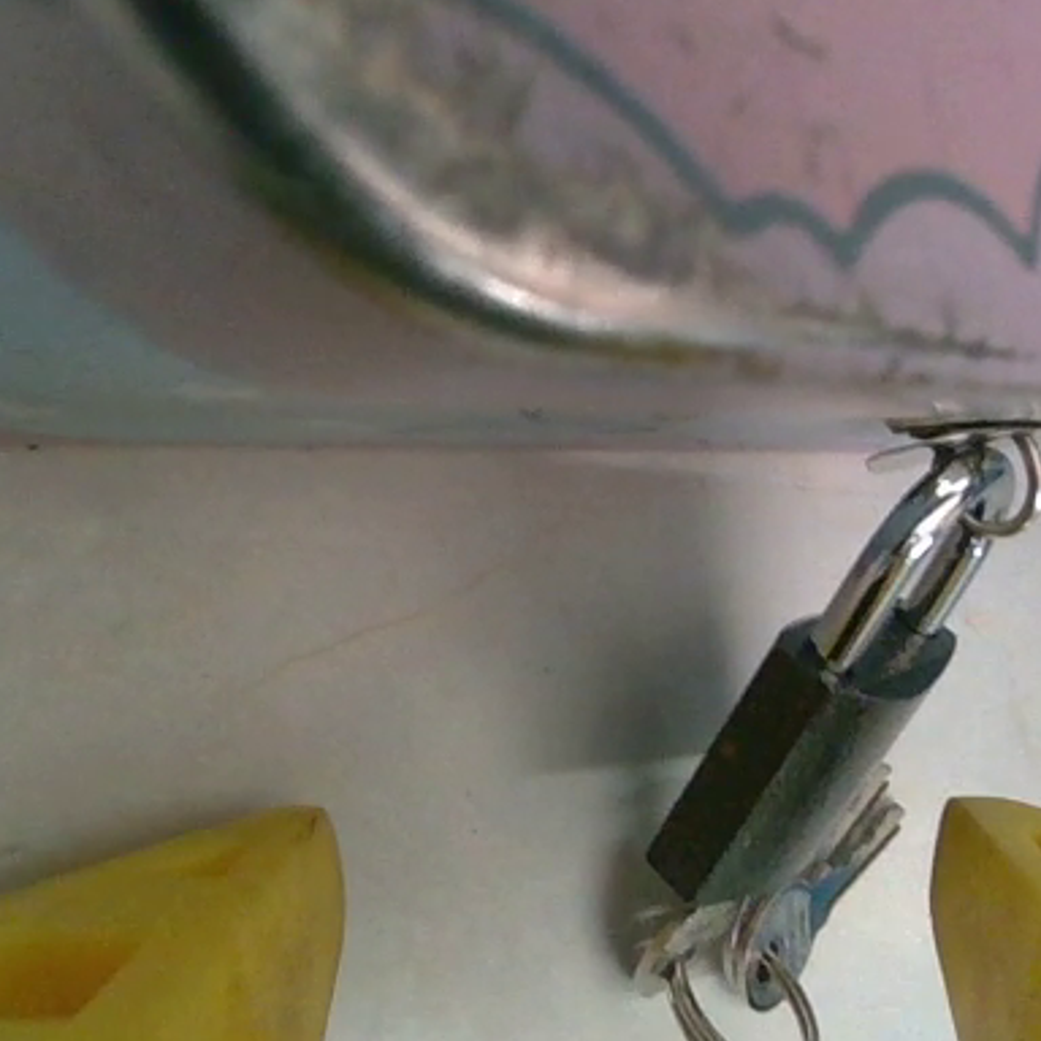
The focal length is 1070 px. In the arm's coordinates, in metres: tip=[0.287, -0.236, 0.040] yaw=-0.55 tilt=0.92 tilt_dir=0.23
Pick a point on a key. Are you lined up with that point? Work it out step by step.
Key: pixel (760, 928)
Spot straight below the gripper: (490, 812)
Gap right in the image ~ 0.030 m
Gap up in the image ~ -0.016 m
Image right, in the arm's axes = (cos(yaw), sin(yaw)) = (cos(-0.55), sin(-0.55)) = (0.853, -0.523)
Image up, in the arm's axes = (-sin(yaw), cos(yaw)) = (0.523, 0.853)
Move = gap right * image right + gap up * image up = 0.030 * (0.853, -0.523) + (-0.016) * (0.523, 0.853) = (0.017, -0.029) m
New position = tip + move = (0.287, -0.236) + (0.017, -0.029) = (0.304, -0.265) m
Length of the move = sqrt(0.017**2 + (-0.029)**2) = 0.034 m
Lined up (within 0.02 m)? 0.034 >= 0.02, so no
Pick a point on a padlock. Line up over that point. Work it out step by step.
Padlock: pixel (795, 746)
Spot straight below the gripper: (490, 812)
Gap right in the image ~ 0.015 m
Gap up in the image ~ 0.008 m
Image right, in the arm's axes = (cos(yaw), sin(yaw)) = (cos(-0.55), sin(-0.55)) = (0.853, -0.523)
Image up, in the arm's axes = (-sin(yaw), cos(yaw)) = (0.523, 0.853)
Move = gap right * image right + gap up * image up = 0.015 * (0.853, -0.523) + 0.008 * (0.523, 0.853) = (0.017, -0.001) m
New position = tip + move = (0.287, -0.236) + (0.017, -0.001) = (0.304, -0.237) m
Length of the move = sqrt(0.017**2 + (-0.001)**2) = 0.017 m
Lined up already (within 0.02 m)? 0.017 < 0.02, so yes
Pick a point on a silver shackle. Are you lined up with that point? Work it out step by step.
Silver shackle: pixel (923, 548)
Spot straight below the gripper: (490, 812)
Gap right in the image ~ 0.017 m
Gap up in the image ~ 0.026 m
Image right, in the arm's axes = (cos(yaw), sin(yaw)) = (cos(-0.55), sin(-0.55)) = (0.853, -0.523)
Image up, in the arm's axes = (-sin(yaw), cos(yaw)) = (0.523, 0.853)
Move = gap right * image right + gap up * image up = 0.017 * (0.853, -0.523) + 0.026 * (0.523, 0.853) = (0.028, 0.013) m
New position = tip + move = (0.287, -0.236) + (0.028, 0.013) = (0.315, -0.223) m
Length of the move = sqrt(0.028**2 + 0.013**2) = 0.031 m
Lined up (within 0.02 m)? 0.031 >= 0.02, so no
